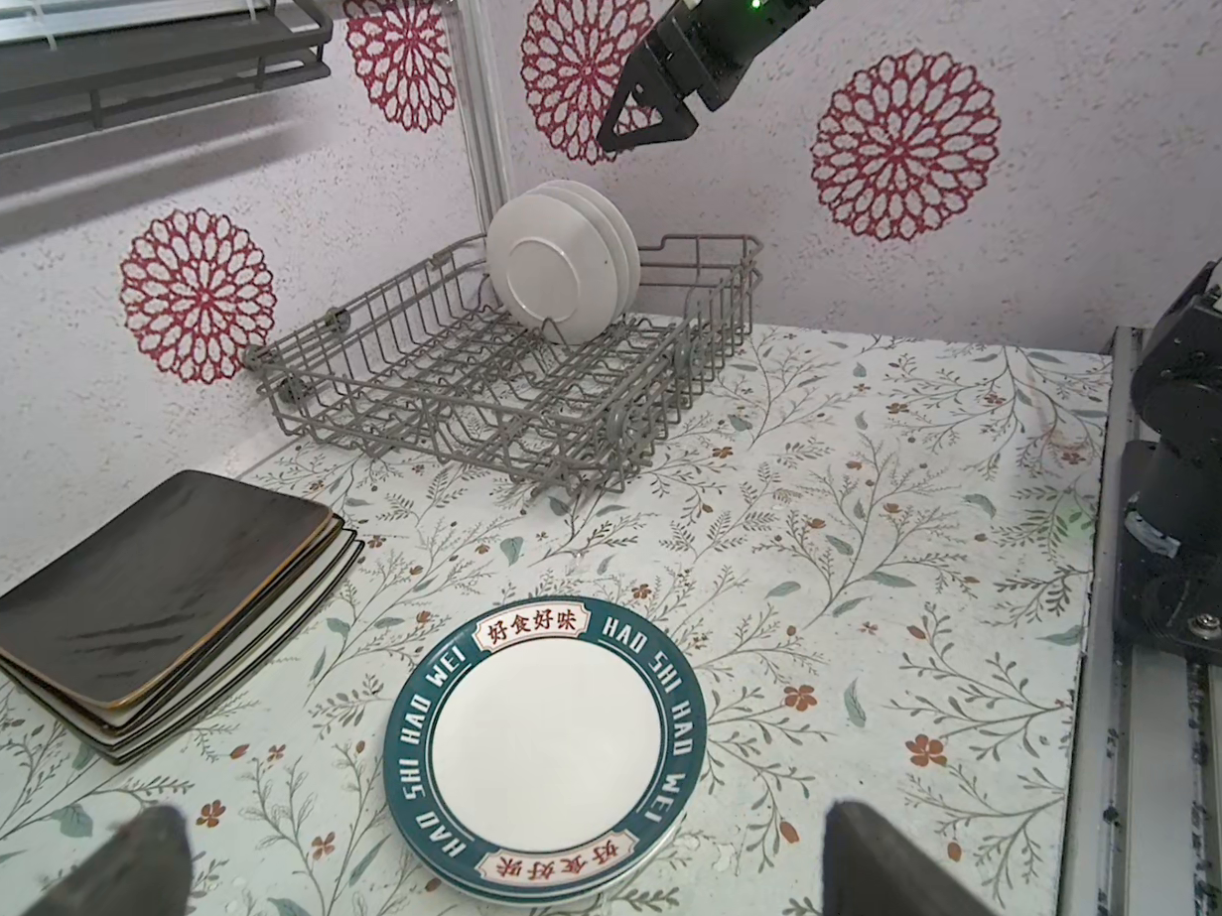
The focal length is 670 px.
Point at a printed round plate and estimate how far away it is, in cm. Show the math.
Pixel: (541, 761)
Edges: (427, 865), (661, 631)
Size in pixels = sqrt((661 - 427)^2 + (865 - 631)^2) = 331 px
True size ≈ 17.9 cm
Distance from the camera = focal length * true size / size in pixels = 670 * 17.9 / 331 = 36.2 cm
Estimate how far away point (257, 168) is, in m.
0.737
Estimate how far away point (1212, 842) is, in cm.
29.6
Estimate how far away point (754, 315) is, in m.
0.859
